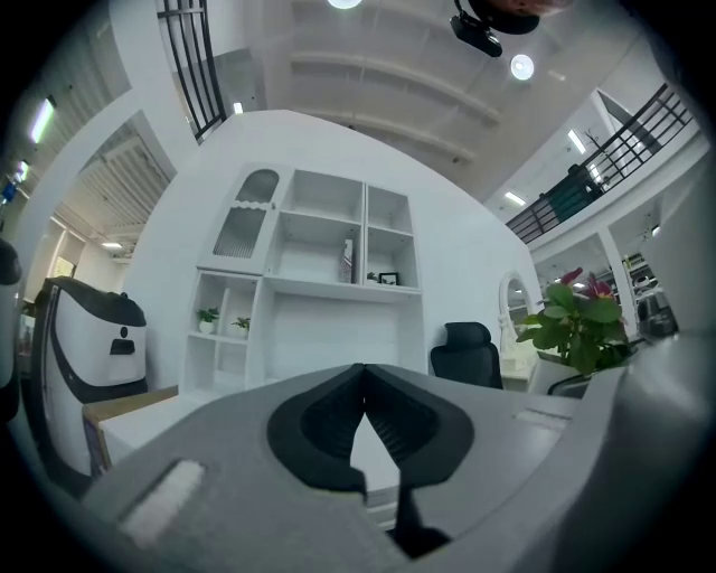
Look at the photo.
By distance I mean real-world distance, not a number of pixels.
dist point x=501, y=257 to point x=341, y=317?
A string stretched from point x=501, y=257 to point x=341, y=317 would measure 164.7 centimetres.
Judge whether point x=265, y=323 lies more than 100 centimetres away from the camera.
Nope
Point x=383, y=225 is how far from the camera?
The camera sees point x=383, y=225 at a depth of 114.4 centimetres.
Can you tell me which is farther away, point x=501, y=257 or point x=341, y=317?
Comparing point x=341, y=317 and point x=501, y=257, the more distant object is point x=501, y=257.
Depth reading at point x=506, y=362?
Looking through the camera, point x=506, y=362 is about 94.7 centimetres away.
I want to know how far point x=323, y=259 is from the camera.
The range from the camera to point x=323, y=259 is 95.5 centimetres.
